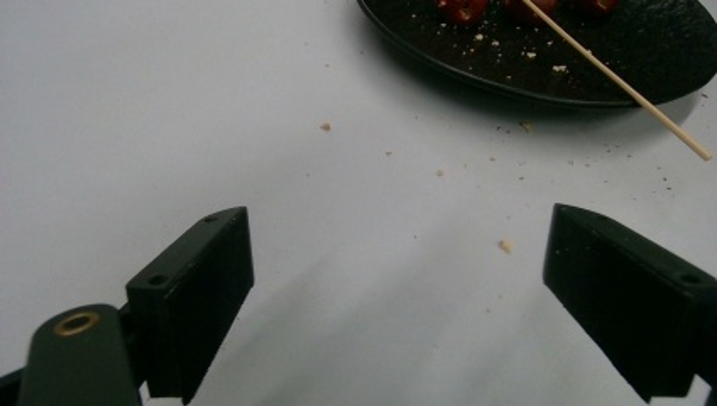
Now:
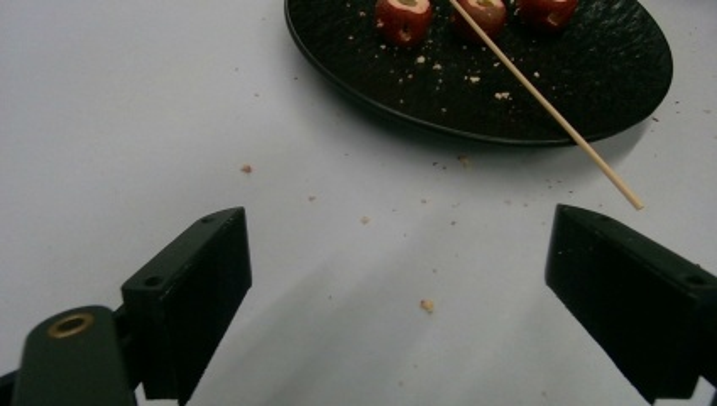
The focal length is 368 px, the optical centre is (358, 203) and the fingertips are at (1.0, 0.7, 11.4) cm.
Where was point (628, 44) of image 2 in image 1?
[676, 26]
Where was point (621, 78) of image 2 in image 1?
[673, 54]
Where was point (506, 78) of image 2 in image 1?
[560, 54]
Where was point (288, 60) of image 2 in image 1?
[355, 35]
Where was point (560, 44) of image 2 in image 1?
[608, 27]
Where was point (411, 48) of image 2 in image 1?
[469, 27]
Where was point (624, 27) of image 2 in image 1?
[671, 11]
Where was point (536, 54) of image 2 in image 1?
[586, 35]
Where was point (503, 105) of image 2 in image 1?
[561, 76]
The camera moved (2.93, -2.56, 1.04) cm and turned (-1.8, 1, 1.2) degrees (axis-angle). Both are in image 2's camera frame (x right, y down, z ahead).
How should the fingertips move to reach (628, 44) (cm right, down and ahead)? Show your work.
Match in image 1: (676, 26)
Lens distortion: small
With the camera's turn undone = (676, 26) rotated by (1.8, -1, -1.2) degrees = (666, 8)
Shift in x = 666 - 628 = 38 px
Pixels from centre = 666 - 358 = 308 px
Depth = (focal length · move right - pixels from centre · move ahead) / shift = (368 · 2.93 - 308 · 1.04) / 38 = (1078.24 - 320.32) / 38 = 757.92 / 38 = 19.9 cm
Right of the camera = (x - centre x) · depth / focal length = (628 - 358) · 19.9 / 368 = 14.6 cm
Down from the camera = (y - centre y) · depth / focal length = (44 - 203) · 19.9 / 368 = -8.6 cm
Offset = (right, down, depth) - fingertips = (14.6, -8.6, 19.9) - (1.0, 0.7, 11.4) = (13.6, -9.3, 8.5) cm
Between the fingers? no
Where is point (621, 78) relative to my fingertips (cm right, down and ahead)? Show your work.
Match in image 1: (673, 54)
Lens distortion: small
With the camera's turn undone = (673, 54) rotated by (1.8, -1, -1.2) degrees = (663, 36)
Shift in x = 663 - 621 = 42 px
Pixels from centre = 663 - 358 = 305 px
Depth = (focal length · move right - pixels from centre · move ahead) / shift = (368 · 2.93 - 305 · 1.04) / 42 = (1078.24 - 317.2) / 42 = 761.04 / 42 = 18.1 cm
Right of the camera = (x - centre x) · depth / focal length = (621 - 358) · 18.1 / 368 = 12.9 cm
Down from the camera = (y - centre y) · depth / focal length = (78 - 203) · 18.1 / 368 = -6.1 cm
Offset = (right, down, depth) - fingertips = (12.9, -6.1, 18.1) - (1.0, 0.7, 11.4) = (11.9, -6.8, 6.7) cm
Between the fingers? no
